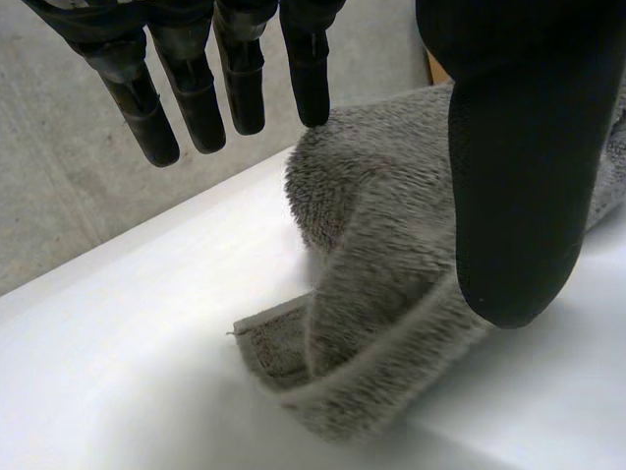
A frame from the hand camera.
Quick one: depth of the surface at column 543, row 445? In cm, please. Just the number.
14.0
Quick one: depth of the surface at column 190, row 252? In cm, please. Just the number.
43.6
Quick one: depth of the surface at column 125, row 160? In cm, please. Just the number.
66.3
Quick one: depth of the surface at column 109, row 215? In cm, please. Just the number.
64.9
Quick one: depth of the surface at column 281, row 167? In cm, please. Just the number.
72.1
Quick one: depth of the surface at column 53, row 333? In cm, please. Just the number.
36.3
